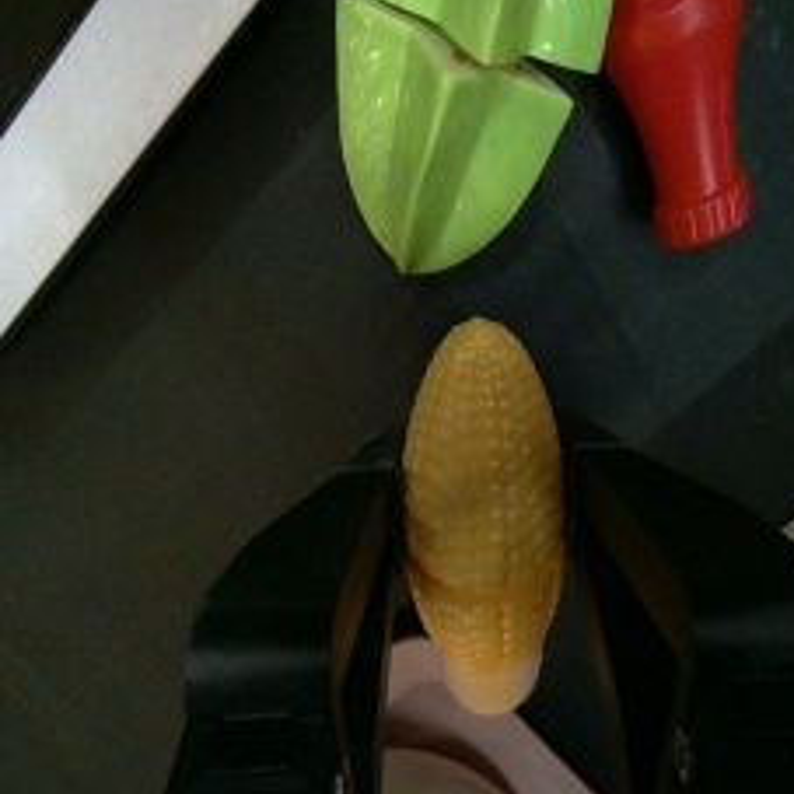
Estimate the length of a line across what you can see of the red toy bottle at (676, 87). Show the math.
Real span ≈ 2.4 cm
Endpoints: (617, 90), (733, 86)
Apparent span = sqrt((733 - 617)^2 + (90 - 86)^2) = 116 px
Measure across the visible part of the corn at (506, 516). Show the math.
Real span ≈ 3.4 cm
Endpoints: (408, 520), (562, 514)
Apparent span = sqrt((562 - 408)^2 + (520 - 514)^2) = 154 px
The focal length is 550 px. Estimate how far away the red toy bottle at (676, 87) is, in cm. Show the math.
Distance = focal length * real span / apparent span = 550 * 2.4 / 116 = 11.4 cm
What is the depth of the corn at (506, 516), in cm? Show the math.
Distance = focal length * real span / apparent span = 550 * 3.4 / 154 = 12.1 cm
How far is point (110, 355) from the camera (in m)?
0.16
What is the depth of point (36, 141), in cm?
11.7
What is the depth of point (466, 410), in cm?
11.6
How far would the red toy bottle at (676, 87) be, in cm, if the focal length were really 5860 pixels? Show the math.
Distance = focal length * real span / apparent span = 5860 * 2.4 / 116 = 121.2 cm
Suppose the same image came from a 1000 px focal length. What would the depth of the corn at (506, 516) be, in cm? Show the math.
Distance = focal length * real span / apparent span = 1000 * 3.4 / 154 = 22.1 cm
